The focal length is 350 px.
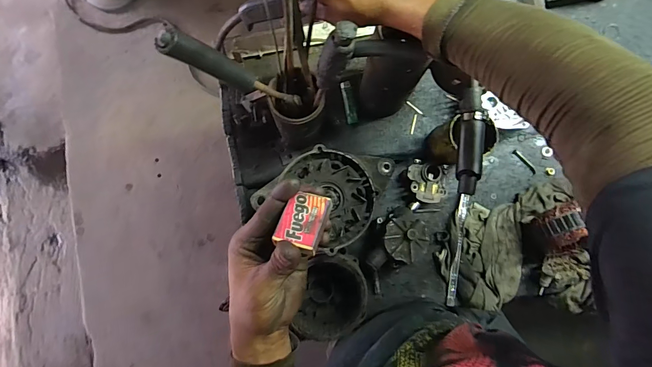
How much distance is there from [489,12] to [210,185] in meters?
1.476

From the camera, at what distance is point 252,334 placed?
0.333 m

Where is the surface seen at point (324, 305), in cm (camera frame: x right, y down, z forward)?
(-0.3, 21.2, 61.3)

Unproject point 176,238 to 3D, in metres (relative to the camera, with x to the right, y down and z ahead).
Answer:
(-0.642, 0.234, 1.518)

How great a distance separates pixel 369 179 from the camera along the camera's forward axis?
490mm

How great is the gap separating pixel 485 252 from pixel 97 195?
1.507m

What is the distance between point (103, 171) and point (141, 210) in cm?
25.2

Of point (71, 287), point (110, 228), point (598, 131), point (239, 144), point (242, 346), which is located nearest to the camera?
point (598, 131)

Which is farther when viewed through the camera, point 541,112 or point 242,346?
point 242,346

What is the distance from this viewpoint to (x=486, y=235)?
0.633 metres

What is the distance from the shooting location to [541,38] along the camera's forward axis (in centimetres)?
26.6

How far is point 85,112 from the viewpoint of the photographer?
1.596 meters

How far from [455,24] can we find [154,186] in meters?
1.486

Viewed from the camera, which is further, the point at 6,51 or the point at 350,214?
the point at 6,51

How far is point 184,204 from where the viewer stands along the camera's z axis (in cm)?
154.6

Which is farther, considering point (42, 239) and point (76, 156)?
point (42, 239)

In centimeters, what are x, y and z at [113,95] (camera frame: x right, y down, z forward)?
(-98.0, -40.6, 162.6)

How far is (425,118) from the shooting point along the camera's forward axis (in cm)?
66.6

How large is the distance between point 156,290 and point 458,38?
1.535 meters

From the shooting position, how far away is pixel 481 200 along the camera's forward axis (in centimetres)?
65.3

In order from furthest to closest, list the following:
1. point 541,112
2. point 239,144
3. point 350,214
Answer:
point 239,144 → point 350,214 → point 541,112

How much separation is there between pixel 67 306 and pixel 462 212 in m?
1.990

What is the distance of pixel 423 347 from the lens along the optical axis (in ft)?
1.327
